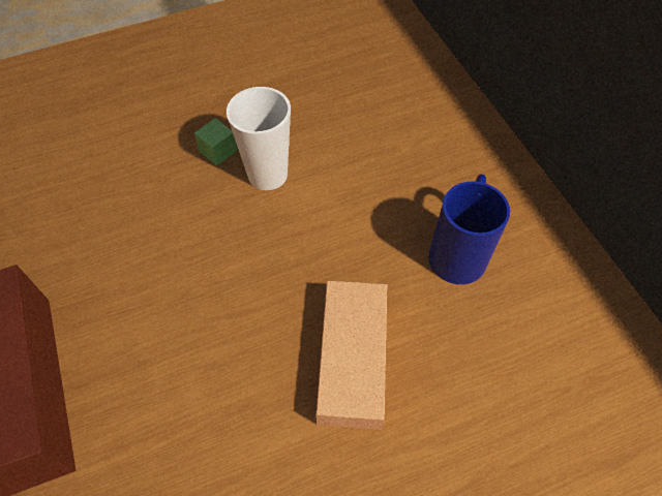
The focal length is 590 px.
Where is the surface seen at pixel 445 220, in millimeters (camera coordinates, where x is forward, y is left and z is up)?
(588, -113, 27)

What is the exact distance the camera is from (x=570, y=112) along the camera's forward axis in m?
0.785

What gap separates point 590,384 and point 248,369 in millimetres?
343

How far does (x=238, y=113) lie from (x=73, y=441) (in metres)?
0.383

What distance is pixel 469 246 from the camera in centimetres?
59.0

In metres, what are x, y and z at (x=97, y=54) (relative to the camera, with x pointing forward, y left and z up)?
(0.854, 0.340, 0.283)

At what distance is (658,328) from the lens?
0.632 meters

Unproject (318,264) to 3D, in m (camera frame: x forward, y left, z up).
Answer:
(0.671, 0.015, -0.018)

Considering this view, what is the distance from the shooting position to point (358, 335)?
23.14 inches

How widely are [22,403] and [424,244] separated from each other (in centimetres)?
43.8

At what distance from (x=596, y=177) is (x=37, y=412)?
699 mm

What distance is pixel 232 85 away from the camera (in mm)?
820

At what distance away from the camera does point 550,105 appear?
81.8cm

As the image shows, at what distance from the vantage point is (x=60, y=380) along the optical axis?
0.593 metres

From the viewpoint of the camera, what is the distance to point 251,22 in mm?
890

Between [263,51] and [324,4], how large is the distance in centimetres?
13.6

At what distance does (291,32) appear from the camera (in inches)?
34.55

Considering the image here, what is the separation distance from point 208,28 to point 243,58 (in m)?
0.088
